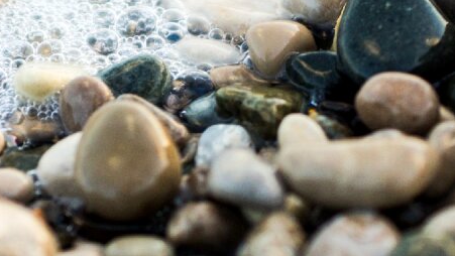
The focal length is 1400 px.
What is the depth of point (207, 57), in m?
0.434
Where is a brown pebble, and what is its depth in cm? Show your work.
Pixel: (397, 103)
Edge pixels: (356, 97), (438, 109)
Apparent size = √((438 - 356)² + (109 - 97)²) = 83 px
Physical size ≈ 2.2 cm
Depth = focal length · physical size / apparent size = 1400 · 2.2 / 83 = 37.1 cm
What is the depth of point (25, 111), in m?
0.423
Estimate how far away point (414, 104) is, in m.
0.369
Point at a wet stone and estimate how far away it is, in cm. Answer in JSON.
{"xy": [394, 28], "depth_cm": 38.8}
